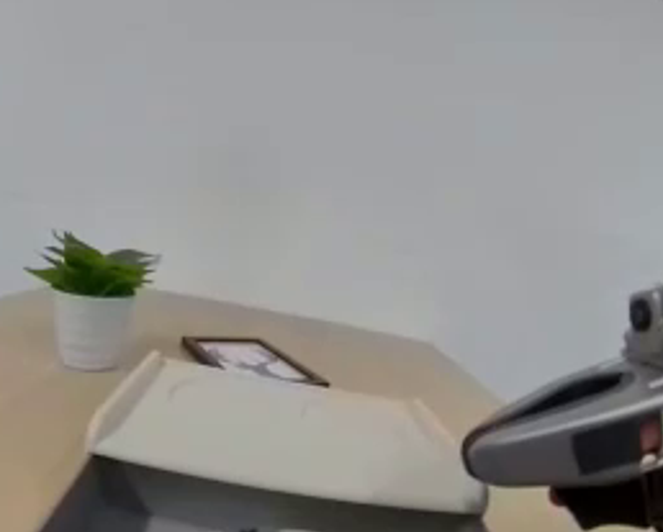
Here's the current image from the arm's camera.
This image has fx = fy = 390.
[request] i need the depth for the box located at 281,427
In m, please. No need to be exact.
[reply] 0.25 m.
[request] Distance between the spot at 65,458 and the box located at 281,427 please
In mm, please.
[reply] 179 mm.
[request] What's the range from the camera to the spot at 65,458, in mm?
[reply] 230 mm.
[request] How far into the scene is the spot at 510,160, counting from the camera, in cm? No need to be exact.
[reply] 110 cm.
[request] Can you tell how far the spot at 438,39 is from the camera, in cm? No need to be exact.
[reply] 105 cm.
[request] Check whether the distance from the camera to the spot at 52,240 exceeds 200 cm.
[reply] No.
